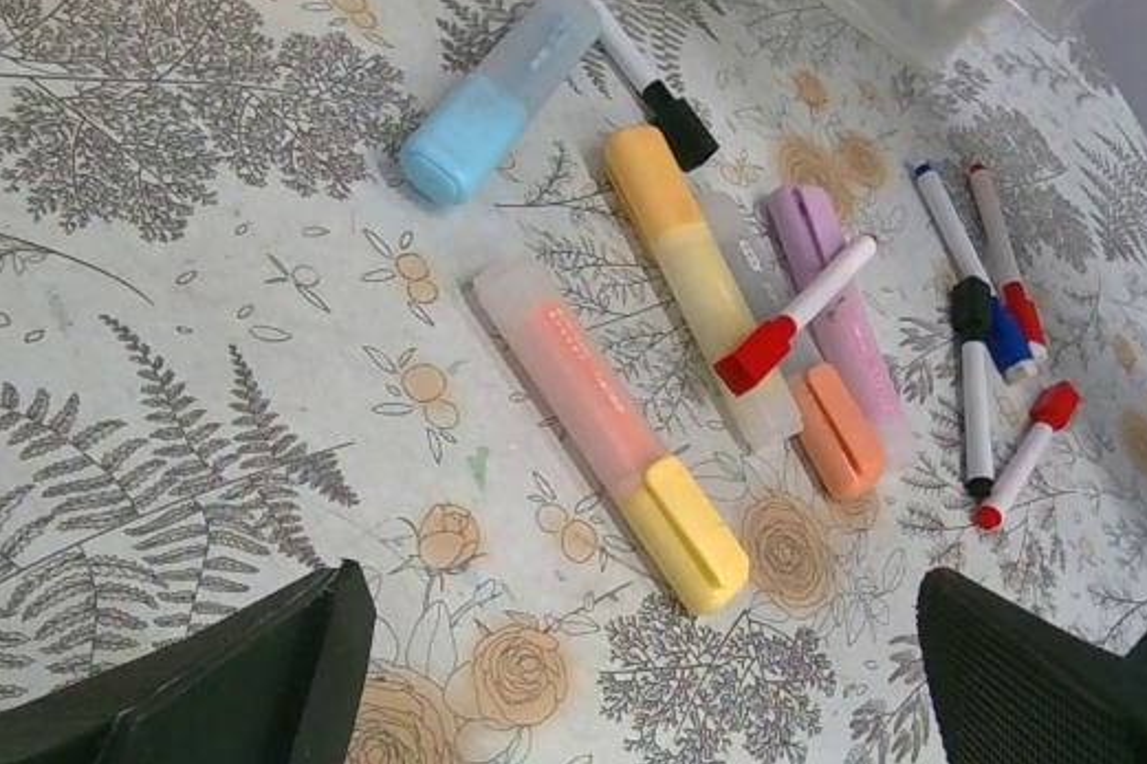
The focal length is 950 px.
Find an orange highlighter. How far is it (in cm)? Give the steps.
Pixel: (690, 542)
Opposite edges: (495, 265), (729, 599)
Apparent size = √((729 − 495)² + (599 − 265)²) = 408 px
True size ≈ 11.7 cm
Depth = focal length × true size / apparent size = 950 × 11.7 / 408 = 27.2 cm
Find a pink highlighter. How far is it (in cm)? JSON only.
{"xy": [800, 208], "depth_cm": 36.0}
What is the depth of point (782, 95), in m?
0.408
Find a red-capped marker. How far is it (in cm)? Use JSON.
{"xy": [1053, 410], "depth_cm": 41.6}
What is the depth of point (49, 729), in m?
0.081
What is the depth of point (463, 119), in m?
0.278
